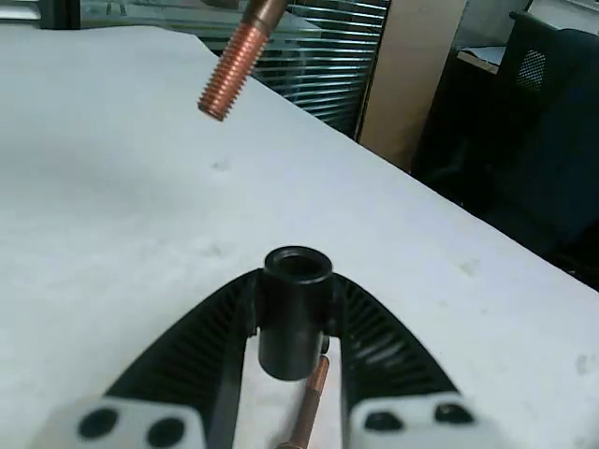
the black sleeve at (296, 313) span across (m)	0.022
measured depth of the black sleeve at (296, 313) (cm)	12.3
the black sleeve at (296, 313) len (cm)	4.4
